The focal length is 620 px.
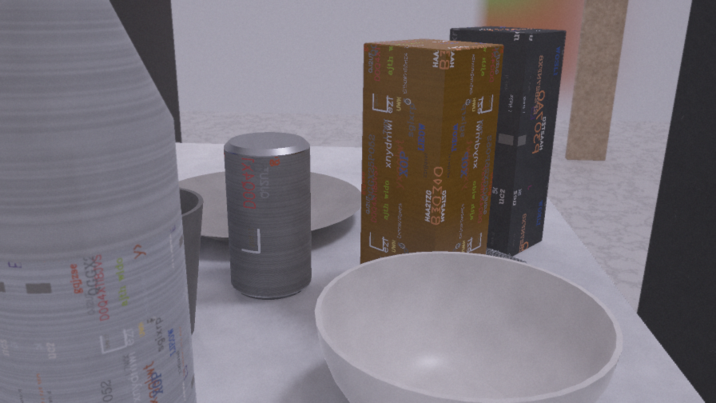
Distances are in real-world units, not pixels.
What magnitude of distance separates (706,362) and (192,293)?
71.7 centimetres

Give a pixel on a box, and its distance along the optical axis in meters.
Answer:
[427, 145], 0.415 meters

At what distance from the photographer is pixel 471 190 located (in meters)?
0.45

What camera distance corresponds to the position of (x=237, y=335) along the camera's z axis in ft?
1.45

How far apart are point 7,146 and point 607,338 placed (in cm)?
29.4

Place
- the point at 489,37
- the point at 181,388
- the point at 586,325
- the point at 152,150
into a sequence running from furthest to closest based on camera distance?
the point at 489,37, the point at 586,325, the point at 181,388, the point at 152,150

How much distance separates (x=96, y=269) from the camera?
202mm

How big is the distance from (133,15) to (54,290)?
2066mm

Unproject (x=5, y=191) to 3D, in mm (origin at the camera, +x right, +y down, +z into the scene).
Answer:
(-106, -3, 188)

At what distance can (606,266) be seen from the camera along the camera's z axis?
2275 millimetres

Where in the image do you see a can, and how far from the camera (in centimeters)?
(268,213), 46.5 centimeters

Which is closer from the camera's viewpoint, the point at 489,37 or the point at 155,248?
the point at 155,248

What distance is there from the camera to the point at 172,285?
0.753ft

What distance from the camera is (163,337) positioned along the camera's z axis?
22.8cm

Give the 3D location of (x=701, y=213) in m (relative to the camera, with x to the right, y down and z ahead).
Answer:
(0.469, 0.017, 0.852)

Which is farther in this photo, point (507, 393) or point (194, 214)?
point (194, 214)

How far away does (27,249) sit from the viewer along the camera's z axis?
19.4 centimetres

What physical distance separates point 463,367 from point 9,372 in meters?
0.27

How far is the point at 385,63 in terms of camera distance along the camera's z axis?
42.4 centimetres
